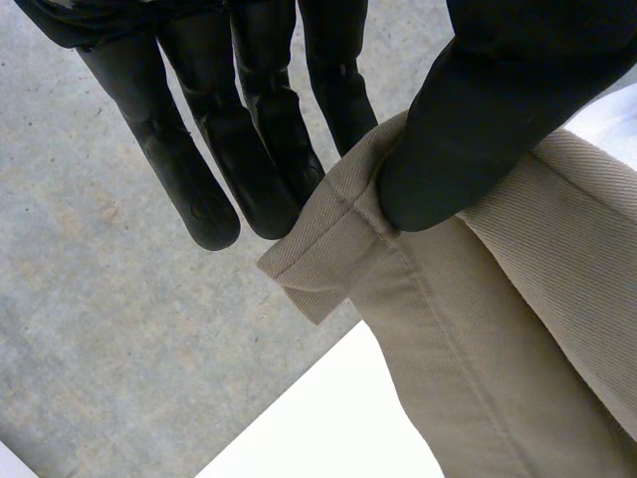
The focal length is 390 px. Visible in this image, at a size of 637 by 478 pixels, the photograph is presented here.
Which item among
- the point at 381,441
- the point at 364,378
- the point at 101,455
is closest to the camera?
the point at 381,441

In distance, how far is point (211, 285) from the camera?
64.5cm

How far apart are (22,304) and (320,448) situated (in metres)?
0.483

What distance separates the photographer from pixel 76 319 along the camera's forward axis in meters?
0.593

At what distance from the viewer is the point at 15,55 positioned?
0.583 metres

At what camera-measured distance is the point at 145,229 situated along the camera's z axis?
622mm

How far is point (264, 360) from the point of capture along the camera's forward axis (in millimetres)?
662

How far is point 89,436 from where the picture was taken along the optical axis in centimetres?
59.3

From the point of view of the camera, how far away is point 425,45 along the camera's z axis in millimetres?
757

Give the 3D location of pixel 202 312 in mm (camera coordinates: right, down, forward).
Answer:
(-192, 114, 640)

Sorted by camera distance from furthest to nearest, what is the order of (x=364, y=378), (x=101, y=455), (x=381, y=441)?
(x=101, y=455), (x=364, y=378), (x=381, y=441)

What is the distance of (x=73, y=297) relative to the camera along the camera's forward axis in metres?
0.593

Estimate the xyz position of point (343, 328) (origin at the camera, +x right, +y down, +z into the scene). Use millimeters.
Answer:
(43, 153, 699)

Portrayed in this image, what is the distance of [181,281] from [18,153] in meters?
0.305

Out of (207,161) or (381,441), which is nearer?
(381,441)

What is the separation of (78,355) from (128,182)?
276mm

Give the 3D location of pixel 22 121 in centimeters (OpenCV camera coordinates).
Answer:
(-44.7, -18.1, 58.3)

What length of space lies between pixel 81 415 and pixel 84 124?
1.470 feet

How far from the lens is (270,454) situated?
0.523 meters

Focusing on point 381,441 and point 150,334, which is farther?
point 150,334

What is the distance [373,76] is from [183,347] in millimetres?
586

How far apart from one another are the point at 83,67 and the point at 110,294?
1.176ft

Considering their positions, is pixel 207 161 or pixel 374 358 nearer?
pixel 374 358
